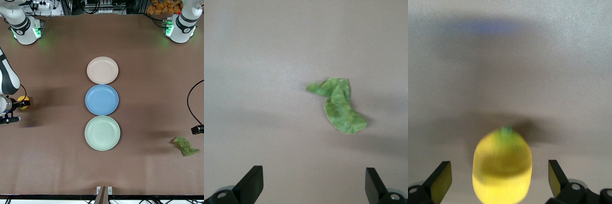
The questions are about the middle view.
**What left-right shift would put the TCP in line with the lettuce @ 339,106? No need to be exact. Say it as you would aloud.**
Four centimetres right

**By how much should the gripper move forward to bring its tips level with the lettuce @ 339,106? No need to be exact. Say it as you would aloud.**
Eighteen centimetres

